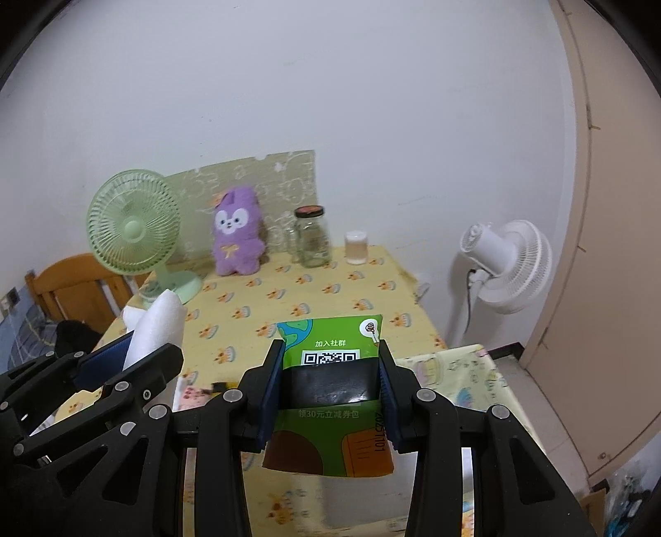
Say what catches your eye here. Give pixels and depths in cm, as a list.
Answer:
- patterned fabric bin [467, 372]: 24.1 cm
- green tissue pack [330, 397]: 8.9 cm

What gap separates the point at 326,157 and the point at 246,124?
0.232 meters

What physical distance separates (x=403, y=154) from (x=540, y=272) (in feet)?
1.586

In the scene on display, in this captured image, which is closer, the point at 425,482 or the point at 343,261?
the point at 425,482

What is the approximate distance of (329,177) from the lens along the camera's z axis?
2.080 feet

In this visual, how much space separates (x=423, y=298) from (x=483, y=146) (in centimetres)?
56.4

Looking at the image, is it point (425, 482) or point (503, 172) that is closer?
point (425, 482)

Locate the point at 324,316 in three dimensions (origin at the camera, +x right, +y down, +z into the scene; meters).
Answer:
(-0.006, 0.060, 0.460)

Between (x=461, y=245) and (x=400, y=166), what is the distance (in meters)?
0.279

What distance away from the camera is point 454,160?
2.049 feet

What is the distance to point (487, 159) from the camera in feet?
2.037

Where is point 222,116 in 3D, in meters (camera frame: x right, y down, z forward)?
(-0.274, -0.432, 0.516)

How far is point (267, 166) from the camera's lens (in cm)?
60.3

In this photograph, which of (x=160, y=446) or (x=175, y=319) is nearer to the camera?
(x=160, y=446)

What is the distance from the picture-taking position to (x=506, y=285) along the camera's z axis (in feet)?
1.888

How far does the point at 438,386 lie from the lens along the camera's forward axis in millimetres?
245

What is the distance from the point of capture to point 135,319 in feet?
0.448

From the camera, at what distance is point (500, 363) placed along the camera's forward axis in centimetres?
111.7
